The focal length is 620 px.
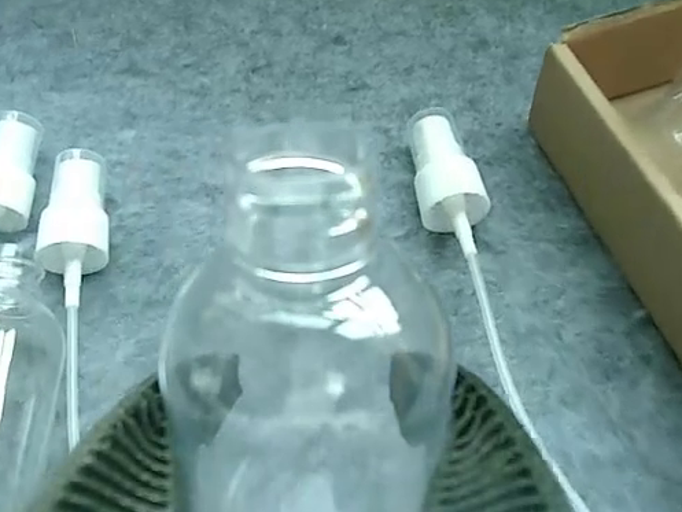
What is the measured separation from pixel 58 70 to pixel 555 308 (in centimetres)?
22.1

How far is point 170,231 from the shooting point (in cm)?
22.1

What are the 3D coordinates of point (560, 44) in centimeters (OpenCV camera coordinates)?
(7.1, -6.8, 20.0)

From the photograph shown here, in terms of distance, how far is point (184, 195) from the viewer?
8.99 inches

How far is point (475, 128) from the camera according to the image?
238mm

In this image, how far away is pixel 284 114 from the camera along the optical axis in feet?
0.80

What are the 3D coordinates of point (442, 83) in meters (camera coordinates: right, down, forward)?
(0.041, -0.070, 0.249)

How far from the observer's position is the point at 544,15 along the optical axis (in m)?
0.26

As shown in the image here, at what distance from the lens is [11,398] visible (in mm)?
191

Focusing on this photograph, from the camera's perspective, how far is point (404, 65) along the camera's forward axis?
25.5cm

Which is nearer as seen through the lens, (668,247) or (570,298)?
(668,247)

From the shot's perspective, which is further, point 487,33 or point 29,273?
point 487,33

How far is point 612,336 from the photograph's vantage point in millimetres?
196

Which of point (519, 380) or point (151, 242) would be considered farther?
point (151, 242)

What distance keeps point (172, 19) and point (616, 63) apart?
0.606 feet

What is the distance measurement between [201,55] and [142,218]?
0.271 ft

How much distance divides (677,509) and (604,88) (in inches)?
5.63
